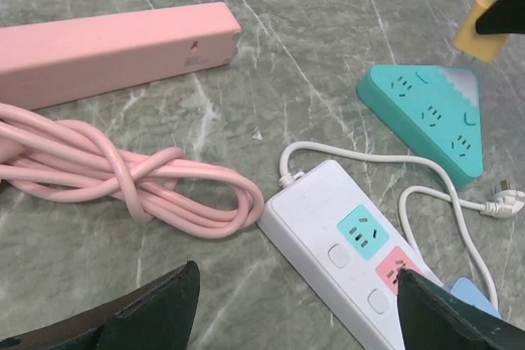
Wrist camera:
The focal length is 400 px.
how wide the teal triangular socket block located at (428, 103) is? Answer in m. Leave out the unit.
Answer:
0.123
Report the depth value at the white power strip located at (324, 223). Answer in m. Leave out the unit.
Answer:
0.280
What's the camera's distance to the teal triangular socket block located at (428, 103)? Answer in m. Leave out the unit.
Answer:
0.394
